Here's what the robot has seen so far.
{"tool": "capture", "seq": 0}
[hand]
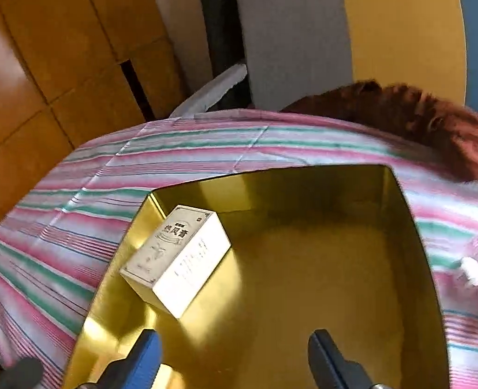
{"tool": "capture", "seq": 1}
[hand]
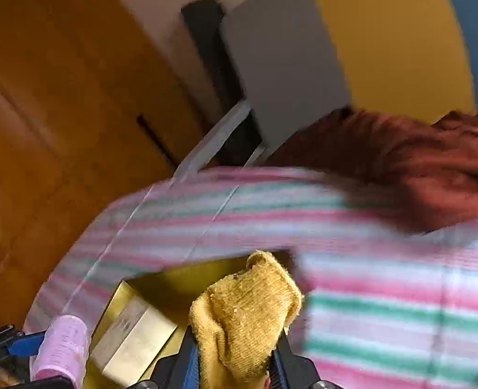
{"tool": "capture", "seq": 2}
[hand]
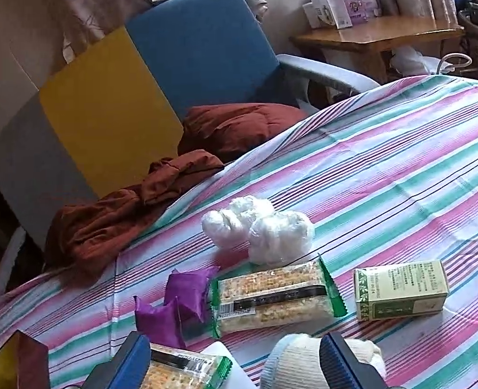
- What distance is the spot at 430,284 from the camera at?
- around 0.161 m
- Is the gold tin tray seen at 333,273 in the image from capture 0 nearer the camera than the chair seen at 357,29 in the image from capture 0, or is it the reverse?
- the gold tin tray
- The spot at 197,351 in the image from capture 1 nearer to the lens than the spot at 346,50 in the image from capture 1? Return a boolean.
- true
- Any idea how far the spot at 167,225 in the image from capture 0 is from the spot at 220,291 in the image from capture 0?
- around 0.084 m
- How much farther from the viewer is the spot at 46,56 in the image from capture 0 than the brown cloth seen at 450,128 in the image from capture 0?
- around 0.453 m
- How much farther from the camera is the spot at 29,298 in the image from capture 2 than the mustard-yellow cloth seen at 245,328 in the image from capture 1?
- 0.325 m
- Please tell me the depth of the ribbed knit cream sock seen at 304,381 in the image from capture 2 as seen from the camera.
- around 0.139 m
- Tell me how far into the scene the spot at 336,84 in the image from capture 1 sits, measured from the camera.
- around 0.793 m
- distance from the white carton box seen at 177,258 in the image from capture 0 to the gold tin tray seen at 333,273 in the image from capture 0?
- around 0.140 m
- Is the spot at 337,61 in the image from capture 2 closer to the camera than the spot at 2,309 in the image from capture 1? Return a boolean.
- false
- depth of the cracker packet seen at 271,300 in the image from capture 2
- around 0.218 m
